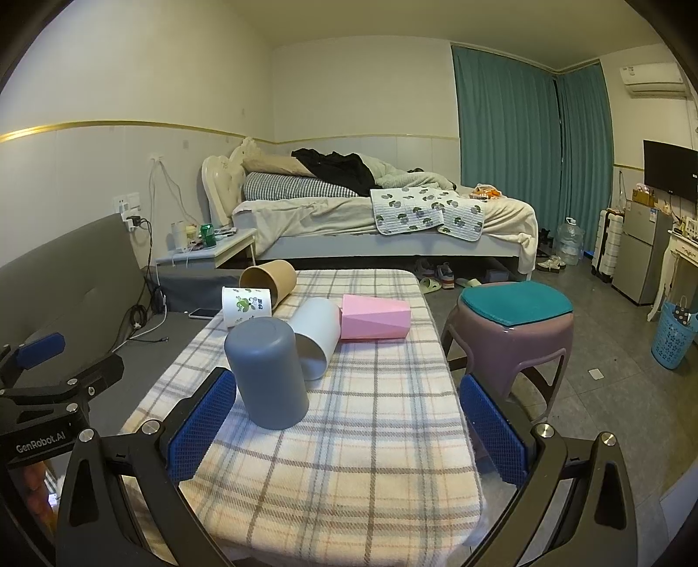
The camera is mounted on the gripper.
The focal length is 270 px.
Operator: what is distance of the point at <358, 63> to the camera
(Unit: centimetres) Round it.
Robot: 224 cm
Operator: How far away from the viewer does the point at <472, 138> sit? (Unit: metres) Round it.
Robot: 2.52 m
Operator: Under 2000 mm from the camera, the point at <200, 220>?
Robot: Yes
